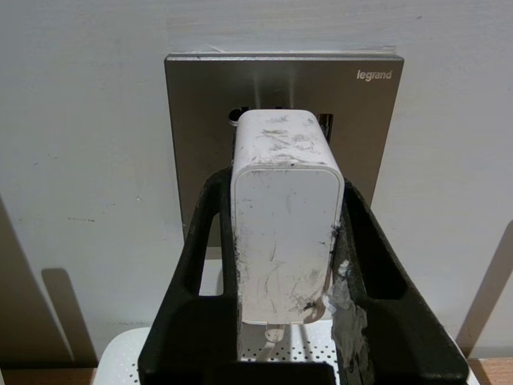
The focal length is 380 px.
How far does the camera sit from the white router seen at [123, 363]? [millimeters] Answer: 217
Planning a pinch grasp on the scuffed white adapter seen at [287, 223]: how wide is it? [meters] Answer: 0.032
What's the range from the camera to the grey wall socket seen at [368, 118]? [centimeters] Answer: 15.2
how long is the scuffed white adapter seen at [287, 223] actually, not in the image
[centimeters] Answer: 7.3
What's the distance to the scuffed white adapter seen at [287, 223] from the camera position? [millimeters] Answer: 112
